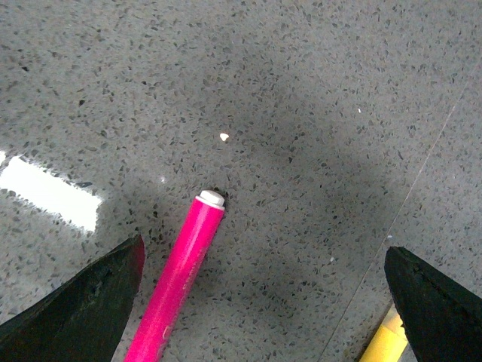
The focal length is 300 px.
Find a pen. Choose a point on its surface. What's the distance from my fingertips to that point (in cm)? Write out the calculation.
Where the fingertips would meet: at (264, 252), depth ~ 10.0 cm
Pen: at (179, 283), depth ~ 13.1 cm
Forward = object depth - fingertip depth = 13.1 - 10.0 = 3.1 cm
Right of the fingertips ~ -3.5 cm
Down from the fingertips ~ 2.0 cm
Straight-line distance = sqrt(forward**2 + right**2 + down**2) = sqrt(3.1**2 + (-3.5)**2 + 2.0**2) = 5.1 cm
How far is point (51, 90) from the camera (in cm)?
12.3
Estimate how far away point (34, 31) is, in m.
0.122
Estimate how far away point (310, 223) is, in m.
0.155
